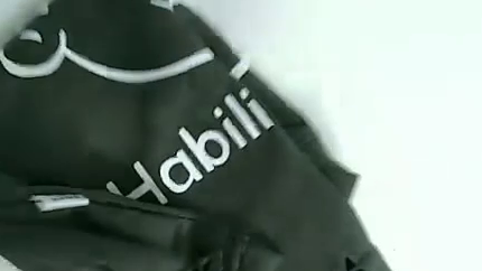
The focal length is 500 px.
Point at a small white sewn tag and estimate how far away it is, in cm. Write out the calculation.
Location: (59, 203)
Endpoints: (34, 204), (89, 202)
Size in pixels = √((89 - 34)² + (204 - 202)²) = 55 px
Real size ≈ 2.0 cm
Distance from the camera = focal length × real size / size in pixels = 500 × 2.0 / 55 = 18.2 cm
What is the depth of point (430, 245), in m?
0.229
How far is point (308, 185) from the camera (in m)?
0.198
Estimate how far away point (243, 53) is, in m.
0.209
